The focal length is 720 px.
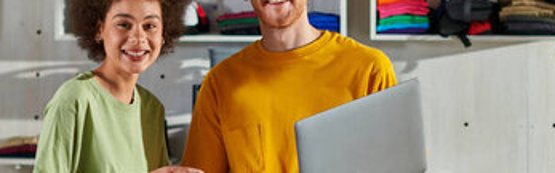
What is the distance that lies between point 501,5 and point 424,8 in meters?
0.32

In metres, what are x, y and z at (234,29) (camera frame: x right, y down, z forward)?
(-0.18, -0.24, 3.02)

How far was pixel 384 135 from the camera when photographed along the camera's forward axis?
1237mm

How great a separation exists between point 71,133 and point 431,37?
6.53 ft

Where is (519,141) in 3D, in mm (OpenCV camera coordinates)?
(1082, 247, 3283)

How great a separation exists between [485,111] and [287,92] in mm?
2188

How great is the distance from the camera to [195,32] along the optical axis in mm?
3040

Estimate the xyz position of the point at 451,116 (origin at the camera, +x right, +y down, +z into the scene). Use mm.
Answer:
(784, 133, 3281)

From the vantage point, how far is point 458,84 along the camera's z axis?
3.27m

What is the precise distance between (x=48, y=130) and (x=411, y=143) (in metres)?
0.66

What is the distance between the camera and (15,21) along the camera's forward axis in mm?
3291

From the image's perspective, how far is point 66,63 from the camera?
3.28 metres

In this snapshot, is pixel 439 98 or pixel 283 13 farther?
pixel 439 98

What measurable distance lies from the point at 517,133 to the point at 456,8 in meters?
0.71

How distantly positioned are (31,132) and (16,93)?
0.19m

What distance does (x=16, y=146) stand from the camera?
3.09 meters

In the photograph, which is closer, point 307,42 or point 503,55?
point 307,42

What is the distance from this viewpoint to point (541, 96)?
10.8 feet

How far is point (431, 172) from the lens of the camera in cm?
328

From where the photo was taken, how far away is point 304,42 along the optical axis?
1.32 m

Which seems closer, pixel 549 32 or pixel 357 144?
pixel 357 144
